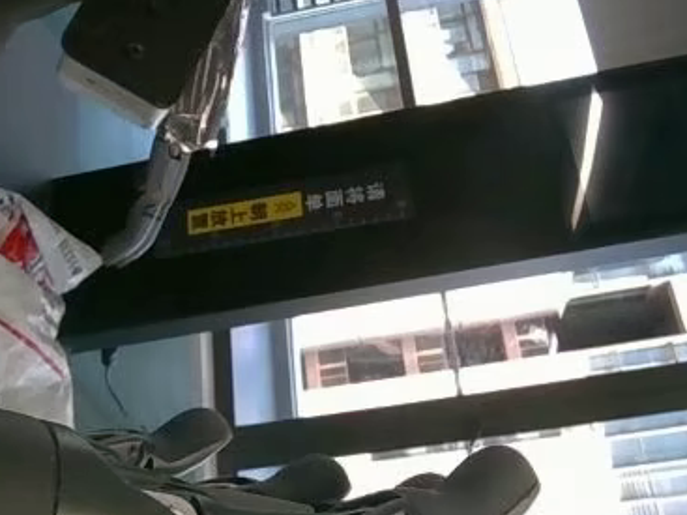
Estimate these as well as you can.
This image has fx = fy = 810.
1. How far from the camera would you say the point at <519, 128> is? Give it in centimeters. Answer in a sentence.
From where the picture was taken, the point at <519, 128> is about 62.7cm away.
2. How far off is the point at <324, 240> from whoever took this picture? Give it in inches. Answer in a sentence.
Measured from the camera, the point at <324, 240> is 24.6in away.
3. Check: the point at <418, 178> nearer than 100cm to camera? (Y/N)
Y
